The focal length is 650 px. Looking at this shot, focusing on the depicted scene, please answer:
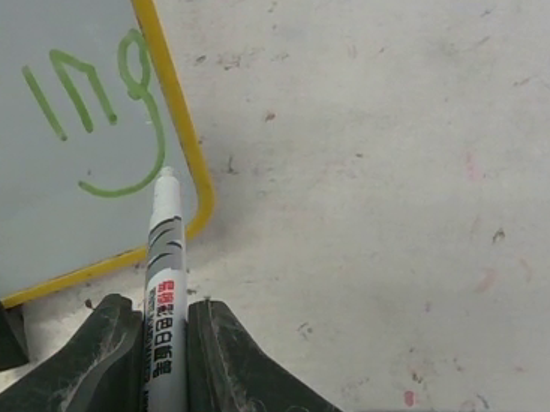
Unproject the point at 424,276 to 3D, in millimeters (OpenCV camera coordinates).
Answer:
(57, 28, 265)

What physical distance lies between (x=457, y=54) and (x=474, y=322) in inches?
4.82

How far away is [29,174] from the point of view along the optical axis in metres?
0.21

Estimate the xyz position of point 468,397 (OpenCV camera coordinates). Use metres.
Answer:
(0.069, 0.070, 0.246)

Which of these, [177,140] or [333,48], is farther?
[333,48]

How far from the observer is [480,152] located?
0.941 ft

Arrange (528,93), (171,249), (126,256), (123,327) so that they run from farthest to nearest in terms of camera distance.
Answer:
1. (528,93)
2. (126,256)
3. (171,249)
4. (123,327)

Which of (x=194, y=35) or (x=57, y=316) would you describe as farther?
(x=194, y=35)

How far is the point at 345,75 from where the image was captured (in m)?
0.30

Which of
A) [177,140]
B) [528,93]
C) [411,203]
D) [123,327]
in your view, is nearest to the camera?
[123,327]

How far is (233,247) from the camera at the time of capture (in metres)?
0.27

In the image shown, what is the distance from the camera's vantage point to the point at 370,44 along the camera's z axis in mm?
310

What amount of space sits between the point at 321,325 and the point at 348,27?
5.61 inches

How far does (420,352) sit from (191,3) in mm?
196

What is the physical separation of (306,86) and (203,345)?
8.33 inches

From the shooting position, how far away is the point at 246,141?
29.0 centimetres

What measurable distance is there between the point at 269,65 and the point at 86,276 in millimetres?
131

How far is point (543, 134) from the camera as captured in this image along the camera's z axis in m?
0.29

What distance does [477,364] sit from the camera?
0.25m

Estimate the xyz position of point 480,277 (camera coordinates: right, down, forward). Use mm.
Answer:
(78, 28, 265)

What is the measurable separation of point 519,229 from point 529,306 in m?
0.03

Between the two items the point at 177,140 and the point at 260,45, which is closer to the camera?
the point at 177,140

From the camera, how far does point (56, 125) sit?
0.20 m
